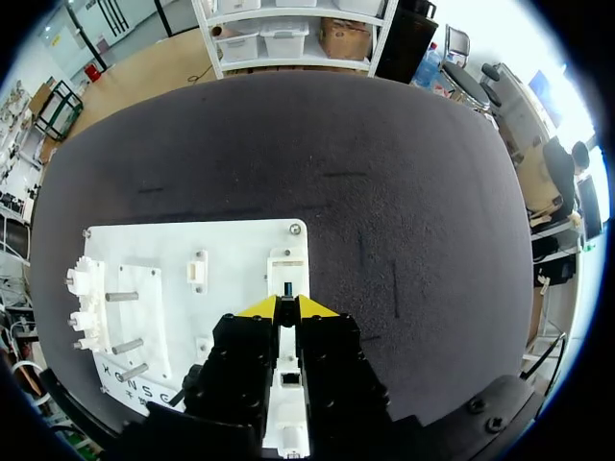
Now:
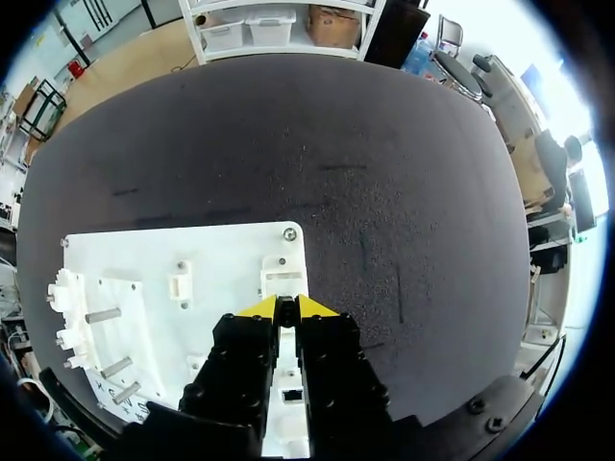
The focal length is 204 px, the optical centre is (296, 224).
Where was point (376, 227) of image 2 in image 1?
[373, 227]
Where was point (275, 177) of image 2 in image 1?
[284, 181]
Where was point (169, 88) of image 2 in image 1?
[190, 99]
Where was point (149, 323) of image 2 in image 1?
[163, 306]
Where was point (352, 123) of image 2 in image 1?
[354, 134]
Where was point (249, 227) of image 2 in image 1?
[260, 223]
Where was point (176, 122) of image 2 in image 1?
[197, 130]
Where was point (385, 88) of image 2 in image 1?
[388, 101]
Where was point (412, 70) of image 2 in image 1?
[423, 81]
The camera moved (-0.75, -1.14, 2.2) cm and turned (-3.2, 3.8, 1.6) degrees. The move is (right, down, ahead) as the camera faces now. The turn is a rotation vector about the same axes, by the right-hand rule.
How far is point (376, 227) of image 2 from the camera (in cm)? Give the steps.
Match in image 1: (373, 227)
Lens distortion: small
Without the rotation = (373, 227) rotated by (3.2, -3.8, -1.6) degrees = (358, 214)
Parallax in x = 358 - 376 = -18 px
Pixels from centre = 358 - 296 = 62 px
Depth = (focal length · move right - pixels from centre · move ahead) / parallax = (204 · (-0.75) - 62 · 2.2) / (-18) = (-153 - 136.4) / (-18) = -289.4 / (-18) = 16.1 cm
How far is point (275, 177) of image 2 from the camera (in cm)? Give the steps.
Match in image 1: (284, 181)
Lens distortion: small
Without the rotation = (284, 181) rotated by (3.2, -3.8, -1.6) degrees = (269, 169)
Parallax in y = 169 - 177 = -8 px, too small to triangulate
Depth ≈ 16.4 cm
